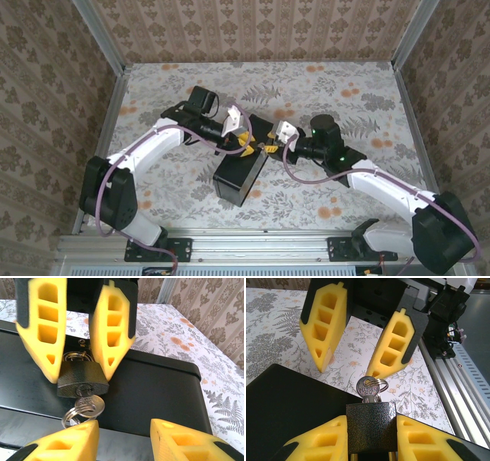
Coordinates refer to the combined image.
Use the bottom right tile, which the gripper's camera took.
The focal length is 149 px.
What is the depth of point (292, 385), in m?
0.120
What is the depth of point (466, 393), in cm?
34.6
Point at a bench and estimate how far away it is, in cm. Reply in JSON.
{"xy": [269, 346], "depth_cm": 37.7}
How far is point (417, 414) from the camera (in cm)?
30.4
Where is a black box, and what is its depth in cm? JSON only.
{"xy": [291, 404], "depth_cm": 11.0}
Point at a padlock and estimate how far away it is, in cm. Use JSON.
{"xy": [370, 426], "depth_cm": 8.4}
